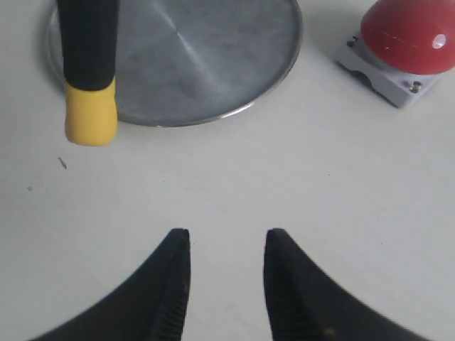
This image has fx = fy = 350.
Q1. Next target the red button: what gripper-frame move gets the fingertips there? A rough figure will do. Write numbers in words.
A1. right: fifteen centimetres; up: seven centimetres; forward: twenty centimetres

